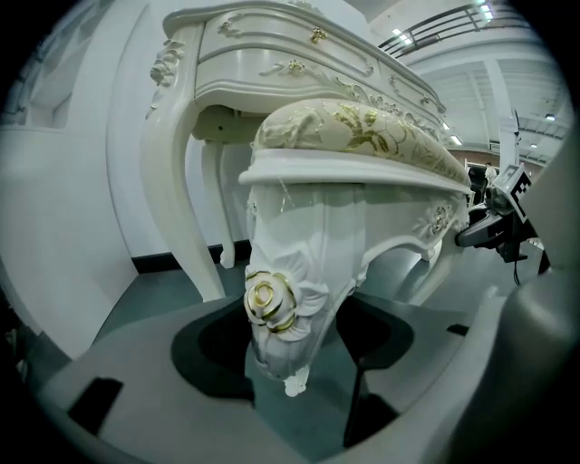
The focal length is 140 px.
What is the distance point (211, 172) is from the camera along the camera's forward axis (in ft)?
1.552

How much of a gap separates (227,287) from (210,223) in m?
0.303

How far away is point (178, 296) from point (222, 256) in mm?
281

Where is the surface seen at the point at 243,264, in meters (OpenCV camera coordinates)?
(-0.249, 0.177, 0.679)

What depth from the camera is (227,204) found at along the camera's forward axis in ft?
2.142

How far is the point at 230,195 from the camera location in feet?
2.106

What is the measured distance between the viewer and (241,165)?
23.49 inches

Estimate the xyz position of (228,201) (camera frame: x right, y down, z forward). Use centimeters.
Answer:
(-31.5, -14.5, 64.9)

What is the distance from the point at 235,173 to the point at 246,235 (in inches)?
12.96

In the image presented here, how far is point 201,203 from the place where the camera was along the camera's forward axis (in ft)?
1.803

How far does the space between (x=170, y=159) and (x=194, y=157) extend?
44.8 cm

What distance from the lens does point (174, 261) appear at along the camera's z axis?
62.5 centimetres

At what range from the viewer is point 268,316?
0.070 metres

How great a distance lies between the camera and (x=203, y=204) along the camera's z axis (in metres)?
0.549

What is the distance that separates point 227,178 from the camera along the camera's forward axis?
610 millimetres

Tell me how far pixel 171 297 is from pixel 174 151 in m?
0.629

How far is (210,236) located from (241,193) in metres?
0.267

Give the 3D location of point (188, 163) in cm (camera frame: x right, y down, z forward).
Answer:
(-44.4, -29.1, 47.9)

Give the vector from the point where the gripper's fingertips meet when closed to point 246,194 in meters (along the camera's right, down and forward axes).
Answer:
(-0.232, -0.236, 0.552)
